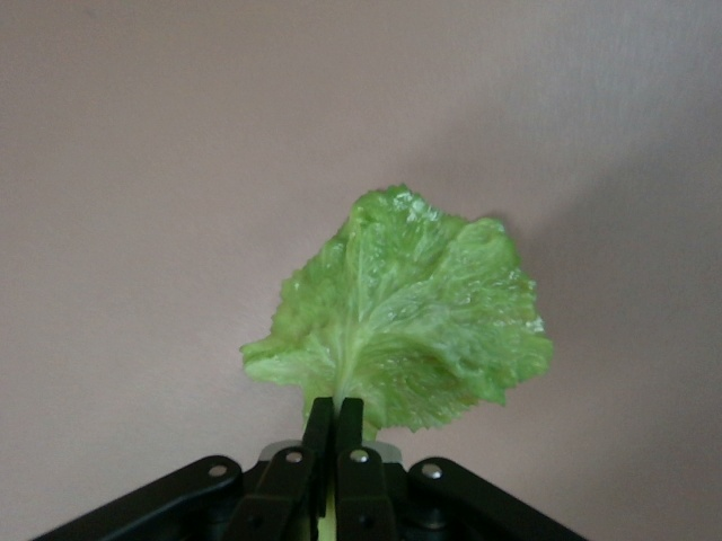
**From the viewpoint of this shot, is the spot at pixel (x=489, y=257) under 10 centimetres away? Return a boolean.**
false

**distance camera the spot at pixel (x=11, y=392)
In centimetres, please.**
roughly 25.8 centimetres

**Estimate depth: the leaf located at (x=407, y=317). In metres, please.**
roughly 0.177 metres

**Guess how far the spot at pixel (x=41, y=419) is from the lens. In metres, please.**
roughly 0.256 metres

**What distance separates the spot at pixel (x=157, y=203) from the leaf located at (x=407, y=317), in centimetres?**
roughly 15.2 centimetres

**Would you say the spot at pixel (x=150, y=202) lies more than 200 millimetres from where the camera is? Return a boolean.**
true

